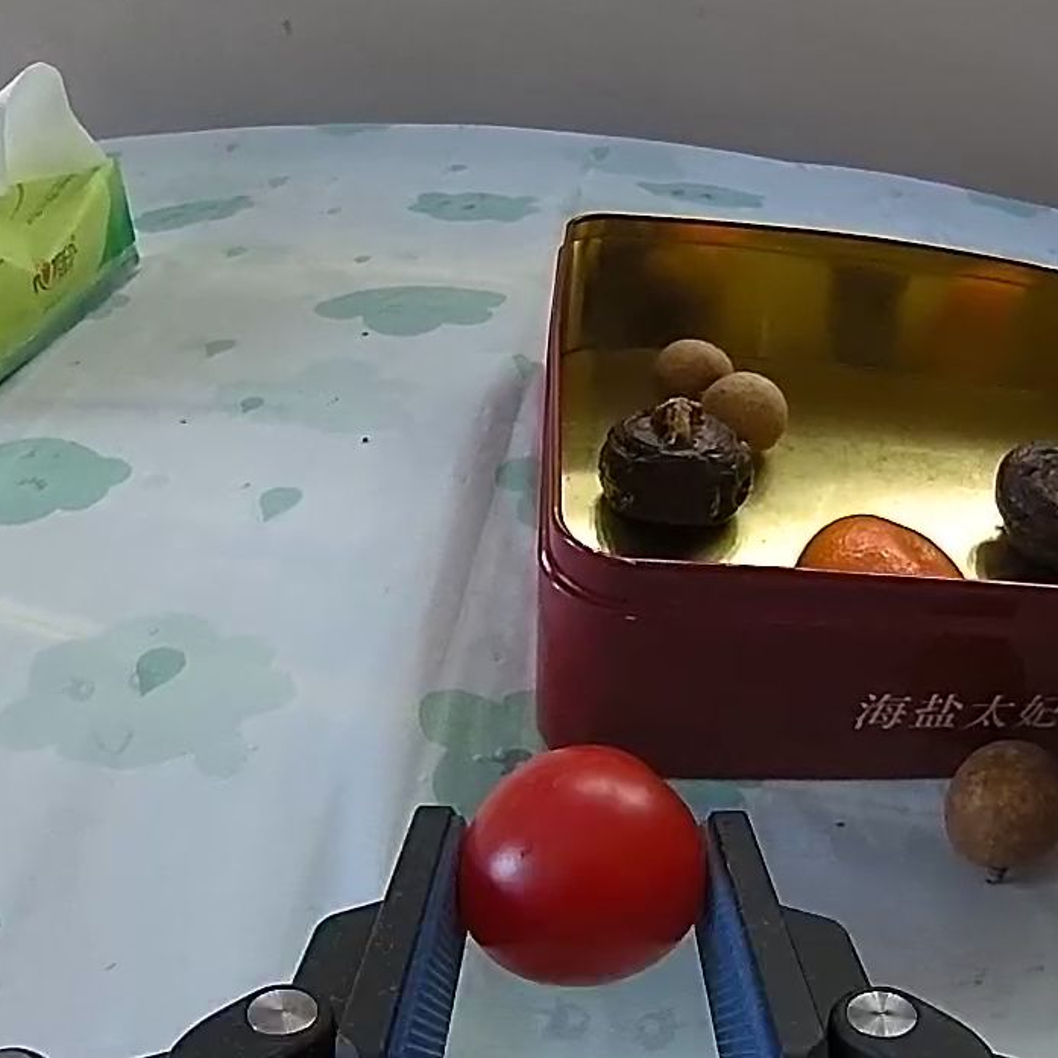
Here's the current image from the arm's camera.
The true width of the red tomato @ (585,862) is 0.029 m.
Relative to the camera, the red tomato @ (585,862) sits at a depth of 0.104 m.
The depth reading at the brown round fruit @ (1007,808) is 0.156 m.
